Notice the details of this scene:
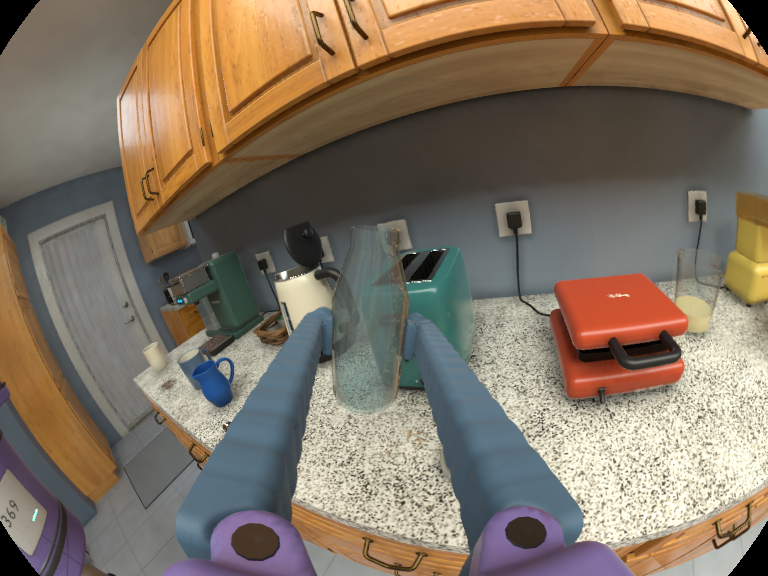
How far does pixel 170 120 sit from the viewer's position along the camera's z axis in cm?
47.6

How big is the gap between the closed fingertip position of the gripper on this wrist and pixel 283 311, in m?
0.382

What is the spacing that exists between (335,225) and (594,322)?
0.706 metres

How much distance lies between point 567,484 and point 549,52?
60.4 centimetres

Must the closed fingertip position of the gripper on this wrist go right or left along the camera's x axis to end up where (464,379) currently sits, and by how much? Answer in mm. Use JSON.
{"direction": "right", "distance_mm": 60}

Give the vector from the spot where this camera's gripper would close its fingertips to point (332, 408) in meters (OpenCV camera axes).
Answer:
(-0.078, 0.172, 0.159)

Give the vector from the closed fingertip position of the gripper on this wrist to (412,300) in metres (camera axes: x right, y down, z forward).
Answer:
(0.058, -0.032, 0.086)

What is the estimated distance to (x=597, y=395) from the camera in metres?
0.285

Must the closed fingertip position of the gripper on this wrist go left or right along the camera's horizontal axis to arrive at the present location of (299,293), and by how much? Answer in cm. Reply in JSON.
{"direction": "left", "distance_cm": 17.1}

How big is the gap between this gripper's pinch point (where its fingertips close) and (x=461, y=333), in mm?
198

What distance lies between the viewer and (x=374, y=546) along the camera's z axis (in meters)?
0.317

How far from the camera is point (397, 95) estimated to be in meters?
0.431

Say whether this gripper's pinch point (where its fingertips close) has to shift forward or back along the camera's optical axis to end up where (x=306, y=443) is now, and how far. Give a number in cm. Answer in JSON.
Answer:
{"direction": "forward", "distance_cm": 8.6}

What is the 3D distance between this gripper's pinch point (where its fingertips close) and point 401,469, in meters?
0.199

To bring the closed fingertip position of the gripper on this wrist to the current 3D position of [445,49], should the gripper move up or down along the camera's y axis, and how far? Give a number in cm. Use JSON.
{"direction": "up", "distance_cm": 37.8}

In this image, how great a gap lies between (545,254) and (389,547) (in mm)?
715

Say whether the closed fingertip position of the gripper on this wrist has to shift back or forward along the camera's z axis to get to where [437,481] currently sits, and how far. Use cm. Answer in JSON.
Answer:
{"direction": "back", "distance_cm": 2.3}

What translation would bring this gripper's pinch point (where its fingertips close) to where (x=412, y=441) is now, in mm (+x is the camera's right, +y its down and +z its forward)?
(58, 174, 51)

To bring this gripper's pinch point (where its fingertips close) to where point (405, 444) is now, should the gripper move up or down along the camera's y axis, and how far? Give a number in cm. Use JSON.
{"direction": "down", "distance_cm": 17.8}

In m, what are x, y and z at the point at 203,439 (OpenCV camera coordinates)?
(-0.374, 0.314, 0.411)
